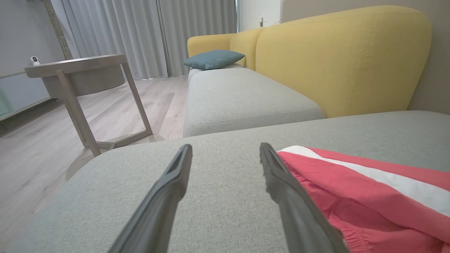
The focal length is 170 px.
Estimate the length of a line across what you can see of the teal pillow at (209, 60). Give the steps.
Actual size ~ 64.5 cm
Edges: (183, 64), (244, 55)
Size in pixels = sqrt((244 - 183)**2 + (64 - 55)**2) = 62 px
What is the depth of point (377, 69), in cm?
54.7
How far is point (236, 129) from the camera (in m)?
0.626
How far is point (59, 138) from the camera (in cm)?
132.7
